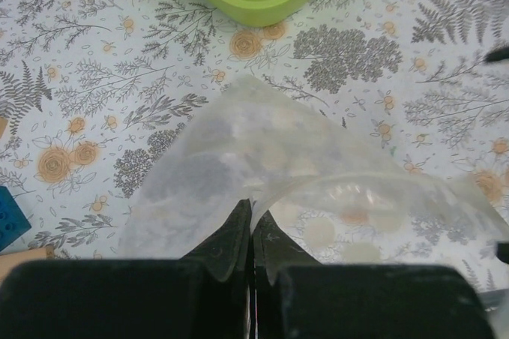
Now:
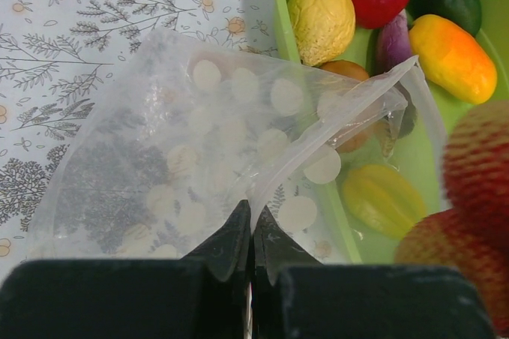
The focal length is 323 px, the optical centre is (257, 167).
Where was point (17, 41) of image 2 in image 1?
[111, 70]
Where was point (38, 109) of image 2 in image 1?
[134, 112]
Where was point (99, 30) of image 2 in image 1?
[160, 44]
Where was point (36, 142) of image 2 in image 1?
[138, 135]
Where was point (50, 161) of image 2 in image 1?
[150, 146]
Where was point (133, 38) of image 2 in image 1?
[184, 42]
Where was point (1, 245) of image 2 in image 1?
[133, 211]
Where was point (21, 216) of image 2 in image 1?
[140, 188]
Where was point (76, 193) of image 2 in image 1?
[172, 164]
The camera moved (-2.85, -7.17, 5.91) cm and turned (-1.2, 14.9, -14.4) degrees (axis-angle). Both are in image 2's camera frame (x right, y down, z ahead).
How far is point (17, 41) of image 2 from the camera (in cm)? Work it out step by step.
In image 1: (111, 70)
Lens distortion: small
Corrected for the turn = (111, 70) rotated by (1.2, -14.9, 14.4) degrees = (30, -5)
Shift in y = -5 − 41 = -46 px
Pixels from centre = -5 − 167 = -172 px
Depth = (focal length × move down − pixels from centre × move ahead) / shift = (323 × (-7.17) − (-172) × 5.91) / (-46) = (-2315.91 − (-1016.52)) / (-46) = -1299.39 / (-46) = 28.2 cm
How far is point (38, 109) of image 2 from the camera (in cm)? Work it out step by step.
In image 1: (134, 112)
Lens distortion: small
Corrected for the turn = (134, 112) rotated by (1.2, -14.9, 14.4) degrees = (47, 52)
Shift in y = 52 − 109 = -57 px
Pixels from centre = 52 − 167 = -115 px
Depth = (focal length × move down − pixels from centre × move ahead) / shift = (323 × (-7.17) − (-115) × 5.91) / (-57) = (-2315.91 − (-679.65)) / (-57) = -1636.26 / (-57) = 28.7 cm
